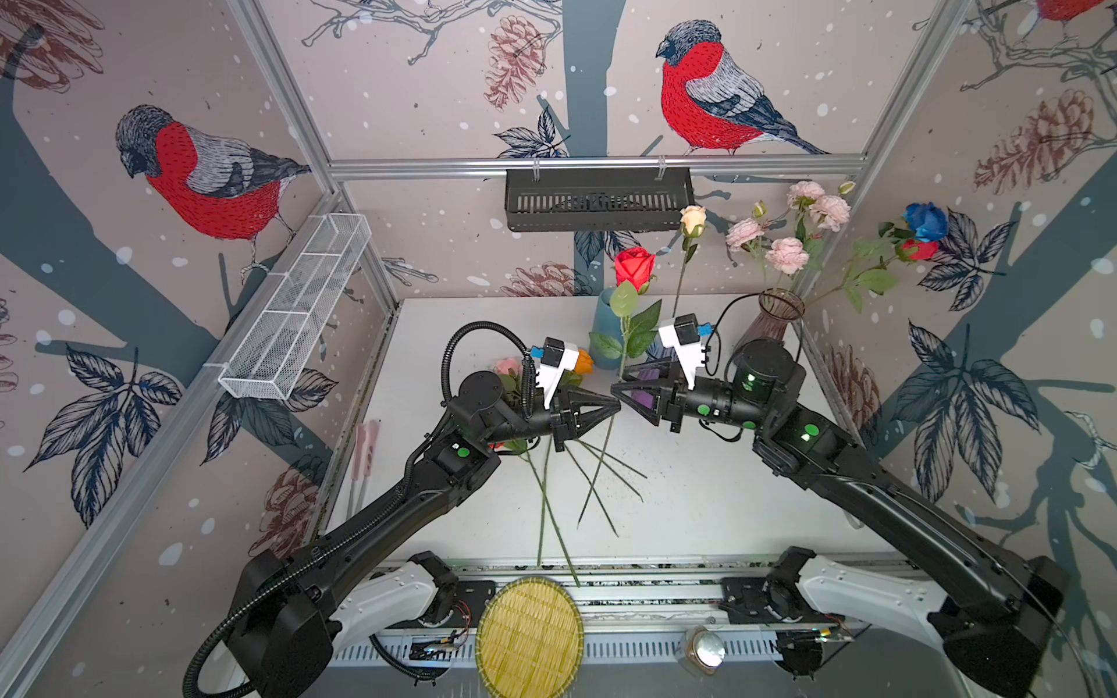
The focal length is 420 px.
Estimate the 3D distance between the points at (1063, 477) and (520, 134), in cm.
107.2
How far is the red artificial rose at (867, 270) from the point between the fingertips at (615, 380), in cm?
57.7
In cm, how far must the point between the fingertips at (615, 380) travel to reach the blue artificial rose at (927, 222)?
61.9
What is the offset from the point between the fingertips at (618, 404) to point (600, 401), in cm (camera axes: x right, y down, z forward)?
-2.7, -0.7, -1.4
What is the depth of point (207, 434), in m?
0.655
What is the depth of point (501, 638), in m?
0.703
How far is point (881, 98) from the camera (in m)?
0.880
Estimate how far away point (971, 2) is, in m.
0.726
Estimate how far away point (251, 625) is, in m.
0.419
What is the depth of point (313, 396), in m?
0.932
